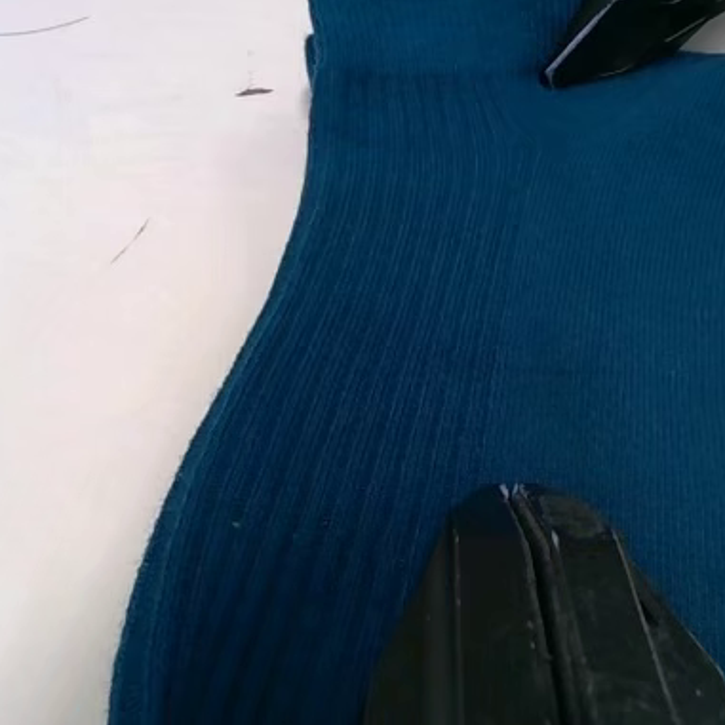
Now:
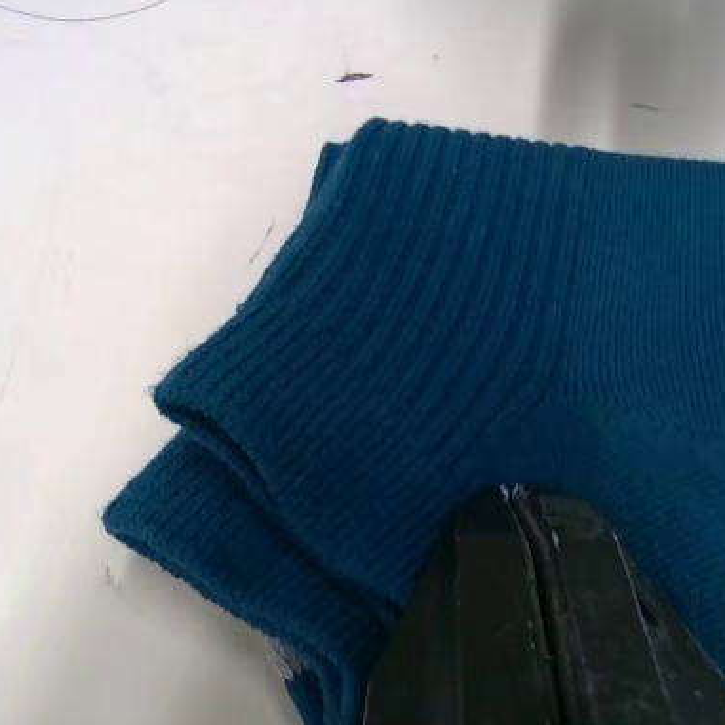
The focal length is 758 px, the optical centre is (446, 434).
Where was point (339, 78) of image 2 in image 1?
[240, 92]
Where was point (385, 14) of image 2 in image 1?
[297, 35]
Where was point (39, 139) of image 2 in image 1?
out of view
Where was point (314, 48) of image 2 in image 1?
[222, 65]
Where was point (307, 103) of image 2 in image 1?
[204, 115]
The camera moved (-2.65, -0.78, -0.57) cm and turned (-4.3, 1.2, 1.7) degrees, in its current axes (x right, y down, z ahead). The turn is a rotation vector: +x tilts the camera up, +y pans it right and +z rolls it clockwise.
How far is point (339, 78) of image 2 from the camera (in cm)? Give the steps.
In image 1: (240, 92)
Lens distortion: small
Without the rotation = (240, 92) rotated by (4.3, -1.2, -1.7) degrees = (203, 25)
Disparity in x = 203 − 339 = -136 px
Pixels from centre = 203 − 446 = -243 px
Depth = (focal length × move right − pixels from centre × move ahead) ÷ disparity = (758 × (-2.65) − (-243) × (-0.57)) ÷ (-136) = (-2008.7 − 138.51) ÷ (-136) = -2147.21 ÷ (-136) = 15.8 cm
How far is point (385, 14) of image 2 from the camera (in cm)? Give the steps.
In image 1: (297, 35)
Lens distortion: small
Without the rotation = (297, 35) rotated by (4.3, -1.2, -1.7) degrees = (260, -38)
Disparity in x = 260 − 385 = -125 px
Pixels from centre = 260 − 446 = -186 px
Depth = (focal length × move right − pixels from centre × move ahead) ÷ disparity = (758 × (-2.65) − (-186) × (-0.57)) ÷ (-125) = (-2008.7 − 106.02) ÷ (-125) = -2114.72 ÷ (-125) = 16.9 cm
